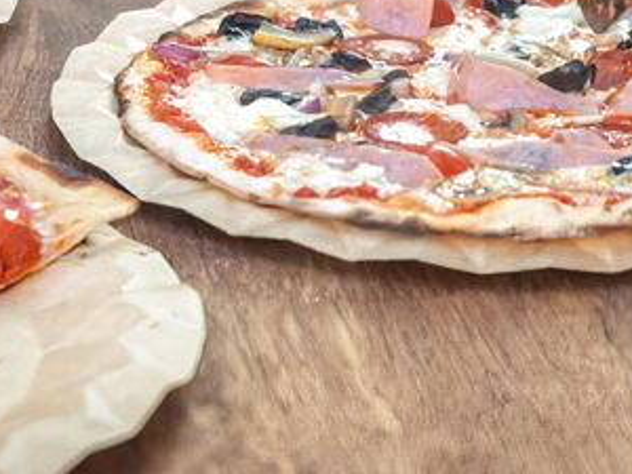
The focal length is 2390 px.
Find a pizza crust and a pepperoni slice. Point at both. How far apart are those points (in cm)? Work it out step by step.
Pizza crust: at (546, 209), depth ~ 81.5 cm
Pepperoni slice: at (413, 129), depth ~ 89.1 cm
Gap in the image plane ~ 5.5 cm
Depth gap = 89.1 - 81.5 = 7.6 cm
Distance = sqrt(gap in the image plane**2 + depth gap**2) = sqrt(5.5**2 + 7.6**2) = 9.4 cm
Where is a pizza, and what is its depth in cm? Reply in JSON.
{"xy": [527, 95], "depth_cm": 92.7}
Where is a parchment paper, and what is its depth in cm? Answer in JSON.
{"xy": [350, 241], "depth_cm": 80.4}
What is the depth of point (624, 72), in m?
0.96
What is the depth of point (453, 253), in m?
0.80
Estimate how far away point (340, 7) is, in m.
1.01
